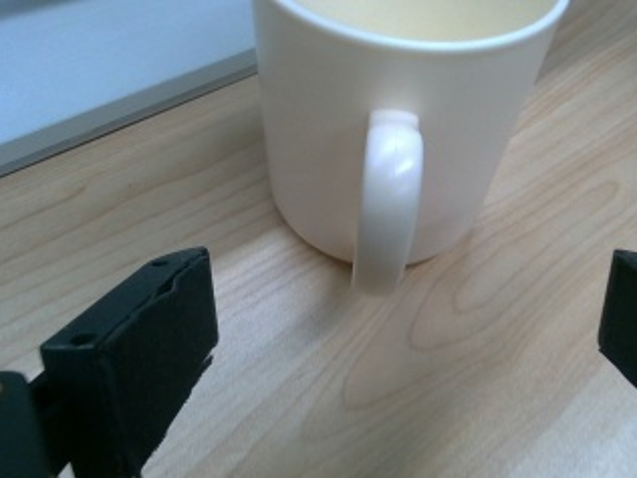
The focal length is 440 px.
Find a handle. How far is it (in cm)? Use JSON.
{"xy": [386, 198], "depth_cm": 8.8}
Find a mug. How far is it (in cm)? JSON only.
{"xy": [400, 111], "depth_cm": 10.0}
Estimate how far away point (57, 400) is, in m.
0.061
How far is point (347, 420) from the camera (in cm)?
13.4
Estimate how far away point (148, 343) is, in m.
0.071
